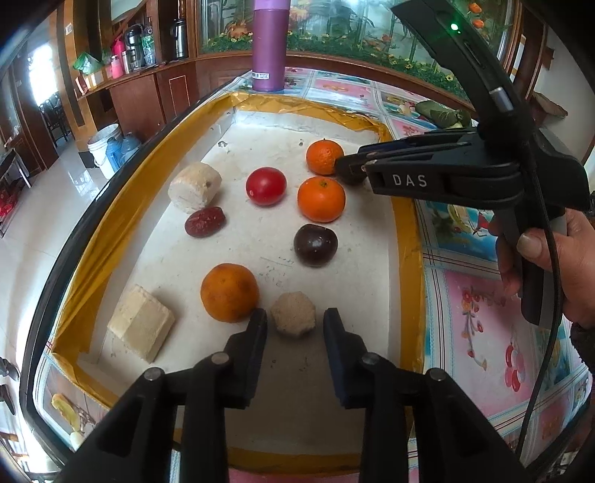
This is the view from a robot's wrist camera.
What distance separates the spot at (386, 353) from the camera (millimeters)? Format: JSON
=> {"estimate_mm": 121}
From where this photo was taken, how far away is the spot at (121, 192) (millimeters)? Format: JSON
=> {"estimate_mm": 114}
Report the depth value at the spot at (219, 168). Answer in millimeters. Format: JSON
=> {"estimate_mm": 196}
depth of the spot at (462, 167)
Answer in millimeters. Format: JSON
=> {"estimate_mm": 65}
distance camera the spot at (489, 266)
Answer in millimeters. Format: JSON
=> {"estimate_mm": 166}
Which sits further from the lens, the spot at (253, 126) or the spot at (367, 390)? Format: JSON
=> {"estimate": "spot at (253, 126)"}
